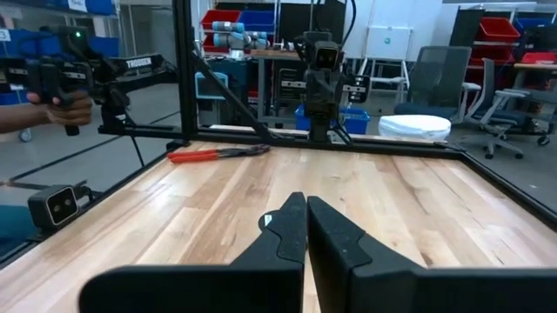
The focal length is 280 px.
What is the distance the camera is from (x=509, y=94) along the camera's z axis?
2.853 metres

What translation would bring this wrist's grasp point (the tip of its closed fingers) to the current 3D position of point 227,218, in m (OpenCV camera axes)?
(-0.091, 0.074, 0.322)

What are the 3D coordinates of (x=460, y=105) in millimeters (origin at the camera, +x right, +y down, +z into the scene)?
(1762, -513, 2719)

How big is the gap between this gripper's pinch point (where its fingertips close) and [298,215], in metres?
0.025

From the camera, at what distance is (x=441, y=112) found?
8.492 feet

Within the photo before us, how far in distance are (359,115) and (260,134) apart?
161.7cm

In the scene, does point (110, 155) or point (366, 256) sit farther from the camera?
point (110, 155)

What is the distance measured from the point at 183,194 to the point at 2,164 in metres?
2.917

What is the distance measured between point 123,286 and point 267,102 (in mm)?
2937

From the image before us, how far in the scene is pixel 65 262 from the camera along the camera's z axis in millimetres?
331

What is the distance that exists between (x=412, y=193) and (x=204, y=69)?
0.566 metres

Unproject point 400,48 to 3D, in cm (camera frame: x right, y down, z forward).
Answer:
(194.2, -176.9, 449.5)

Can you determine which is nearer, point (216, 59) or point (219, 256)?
point (219, 256)

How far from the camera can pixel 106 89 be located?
764mm

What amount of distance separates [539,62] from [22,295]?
4567 millimetres

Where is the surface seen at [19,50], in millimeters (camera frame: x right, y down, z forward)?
(-2630, -1087, 2823)

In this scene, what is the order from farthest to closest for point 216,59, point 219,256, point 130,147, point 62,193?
point 130,147 > point 216,59 > point 62,193 > point 219,256

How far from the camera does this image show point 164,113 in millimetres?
4273

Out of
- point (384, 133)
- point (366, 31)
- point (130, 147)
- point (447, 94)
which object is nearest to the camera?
point (384, 133)

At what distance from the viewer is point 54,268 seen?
321 mm

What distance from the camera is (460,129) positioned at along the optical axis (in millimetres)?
3640

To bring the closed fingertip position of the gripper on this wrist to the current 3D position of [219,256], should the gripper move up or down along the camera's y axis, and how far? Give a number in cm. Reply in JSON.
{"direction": "down", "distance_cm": 10.4}

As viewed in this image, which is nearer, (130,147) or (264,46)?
(264,46)

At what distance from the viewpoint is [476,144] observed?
3303 millimetres

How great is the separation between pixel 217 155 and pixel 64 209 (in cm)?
32.3

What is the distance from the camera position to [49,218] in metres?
0.368

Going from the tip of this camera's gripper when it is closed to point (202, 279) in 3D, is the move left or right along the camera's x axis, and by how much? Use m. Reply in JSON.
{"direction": "left", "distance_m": 0.020}
